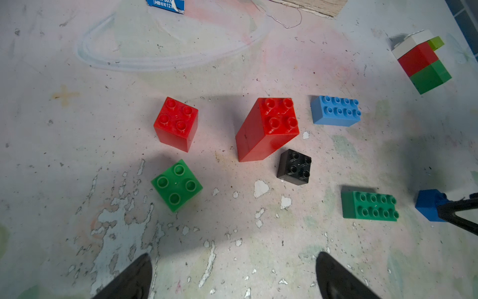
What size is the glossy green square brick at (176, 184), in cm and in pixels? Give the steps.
Real size: about 3.0 cm
Opposite edges: (166, 170), (188, 200)
Size in the image = sqrt((188 - 166)^2 + (200 - 170)^2) = 37 px
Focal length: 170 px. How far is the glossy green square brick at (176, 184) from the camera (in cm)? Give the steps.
Depth = focal length * real size / size in the image = 170 * 3.0 / 37 = 13.8 cm
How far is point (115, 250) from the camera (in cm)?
15.6
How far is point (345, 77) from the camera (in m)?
0.28
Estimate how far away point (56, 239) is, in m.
0.15
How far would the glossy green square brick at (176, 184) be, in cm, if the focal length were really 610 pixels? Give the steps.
Depth = focal length * real size / size in the image = 610 * 3.0 / 37 = 49.5 cm
